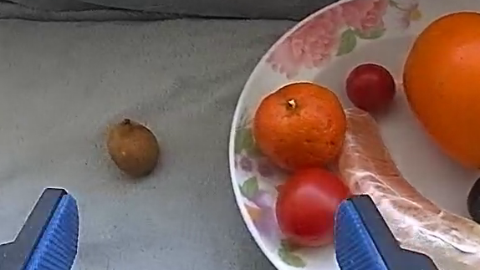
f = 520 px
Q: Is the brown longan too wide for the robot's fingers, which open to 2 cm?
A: Yep
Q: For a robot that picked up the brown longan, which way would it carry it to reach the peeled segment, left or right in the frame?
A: Right
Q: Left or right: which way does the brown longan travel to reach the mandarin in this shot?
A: Right
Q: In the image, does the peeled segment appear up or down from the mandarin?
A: Down
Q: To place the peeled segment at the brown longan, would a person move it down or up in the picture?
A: Up
